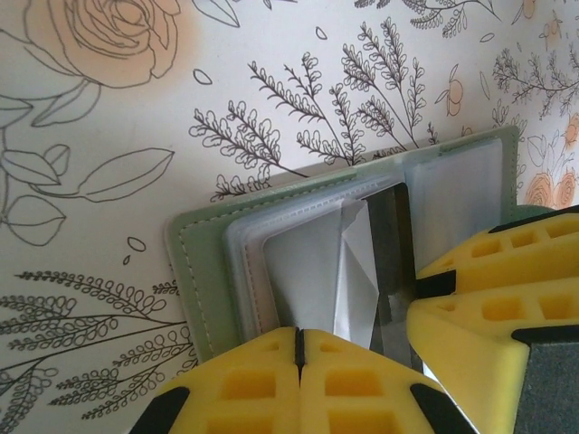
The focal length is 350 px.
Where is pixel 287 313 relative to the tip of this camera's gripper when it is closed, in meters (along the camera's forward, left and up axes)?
(0.005, 0.003, 0.007)

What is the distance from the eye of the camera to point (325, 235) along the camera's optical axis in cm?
10.4

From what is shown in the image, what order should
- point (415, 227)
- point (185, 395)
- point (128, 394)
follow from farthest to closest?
point (415, 227)
point (128, 394)
point (185, 395)

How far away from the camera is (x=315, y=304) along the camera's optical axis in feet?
0.34

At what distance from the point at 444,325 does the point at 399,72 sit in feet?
0.27

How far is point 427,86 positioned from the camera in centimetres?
12.6

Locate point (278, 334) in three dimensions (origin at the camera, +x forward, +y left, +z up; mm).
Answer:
(86, 4, -29)

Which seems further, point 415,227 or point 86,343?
point 415,227

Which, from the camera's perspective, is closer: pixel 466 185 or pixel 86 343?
pixel 86 343

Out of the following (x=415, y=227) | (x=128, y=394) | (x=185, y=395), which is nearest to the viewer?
(x=185, y=395)

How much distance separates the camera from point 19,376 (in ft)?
0.23

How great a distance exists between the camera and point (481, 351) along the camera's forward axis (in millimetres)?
87

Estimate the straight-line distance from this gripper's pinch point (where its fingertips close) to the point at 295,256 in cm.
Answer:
2.4

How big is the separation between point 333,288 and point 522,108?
0.14 meters

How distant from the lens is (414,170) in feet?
0.41

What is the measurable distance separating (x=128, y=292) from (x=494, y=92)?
0.16 m

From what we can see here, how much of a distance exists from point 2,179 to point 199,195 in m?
0.04

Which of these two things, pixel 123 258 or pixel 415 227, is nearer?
pixel 123 258

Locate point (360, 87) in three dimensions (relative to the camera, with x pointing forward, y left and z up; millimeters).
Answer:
(108, -21, 40)

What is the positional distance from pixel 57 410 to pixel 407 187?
0.12m

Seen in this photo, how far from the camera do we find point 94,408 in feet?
0.26

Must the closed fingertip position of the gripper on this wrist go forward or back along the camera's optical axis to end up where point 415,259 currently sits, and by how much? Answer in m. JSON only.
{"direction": "forward", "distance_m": 0.038}

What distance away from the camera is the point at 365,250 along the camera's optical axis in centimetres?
11.4

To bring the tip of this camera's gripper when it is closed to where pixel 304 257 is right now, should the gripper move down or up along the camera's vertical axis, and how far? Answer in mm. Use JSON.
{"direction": "up", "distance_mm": 23}

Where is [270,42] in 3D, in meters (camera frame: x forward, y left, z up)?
(0.088, 0.005, 0.044)

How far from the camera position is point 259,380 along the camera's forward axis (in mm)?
71

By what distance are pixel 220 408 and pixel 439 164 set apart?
0.12m
